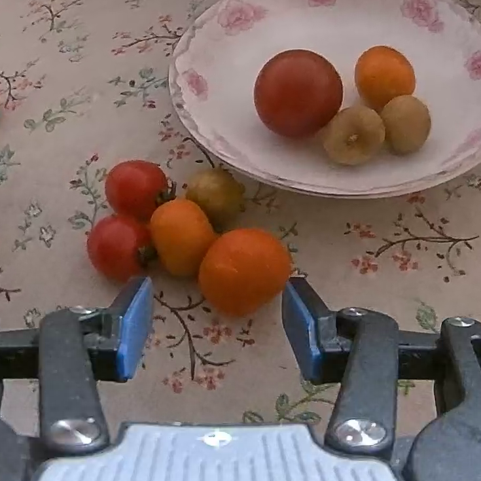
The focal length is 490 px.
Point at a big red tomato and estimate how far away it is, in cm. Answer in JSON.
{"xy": [298, 91], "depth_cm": 22.1}
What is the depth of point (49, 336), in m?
0.083
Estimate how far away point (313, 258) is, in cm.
20.9
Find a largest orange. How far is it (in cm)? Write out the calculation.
Position in the image: (245, 270)
Endpoints: (210, 303), (276, 237)
Span in pixels = sqrt((276 - 210)^2 + (303 - 237)^2) = 93 px
Physical span ≈ 3.6 cm
Distance = focal length * physical span / span in pixels = 490 * 3.6 / 93 = 19.0 cm
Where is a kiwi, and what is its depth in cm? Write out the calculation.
Position in the image: (215, 193)
Endpoints: (196, 174), (238, 216)
Span in pixels = sqrt((238 - 196)^2 + (216 - 174)^2) = 59 px
Physical span ≈ 2.6 cm
Distance = focal length * physical span / span in pixels = 490 * 2.6 / 59 = 21.6 cm
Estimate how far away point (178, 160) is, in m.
0.256
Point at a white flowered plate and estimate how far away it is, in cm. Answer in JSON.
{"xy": [225, 28], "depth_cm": 28.5}
